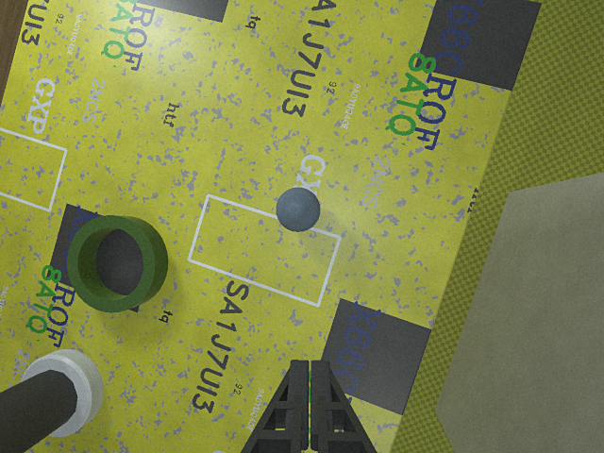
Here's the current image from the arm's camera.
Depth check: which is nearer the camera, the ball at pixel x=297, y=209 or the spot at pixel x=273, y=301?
the ball at pixel x=297, y=209
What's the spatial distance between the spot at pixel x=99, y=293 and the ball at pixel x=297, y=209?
Best guess: 9.3 inches.
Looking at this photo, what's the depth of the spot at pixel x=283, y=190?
Around 13.0 inches.
